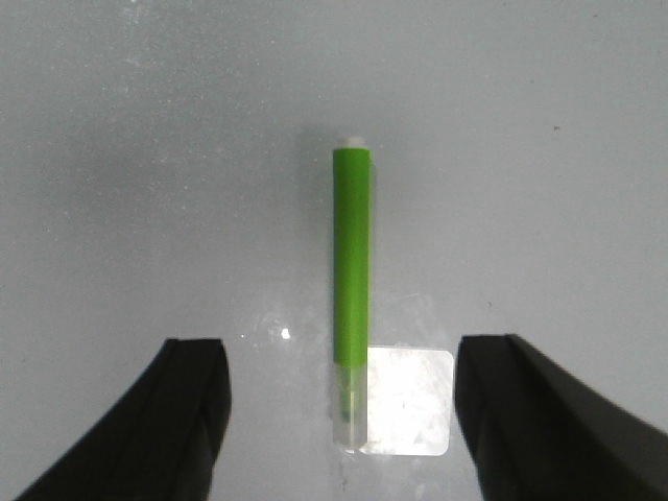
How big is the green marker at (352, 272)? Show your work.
Real span ≈ 14.0 cm
Edge pixels: (352, 138), (352, 448)
Apparent span = 448 - 138 = 310 px
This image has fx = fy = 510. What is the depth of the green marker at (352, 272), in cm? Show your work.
Distance = focal length × real span / apparent span = 510 × 14.0 / 310 = 23.0 cm
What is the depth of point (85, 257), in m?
0.23
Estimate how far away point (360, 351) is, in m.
0.22
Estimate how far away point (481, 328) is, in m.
0.23
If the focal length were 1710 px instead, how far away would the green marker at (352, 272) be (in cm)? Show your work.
Distance = focal length × real span / apparent span = 1710 × 14.0 / 310 = 77.2 cm
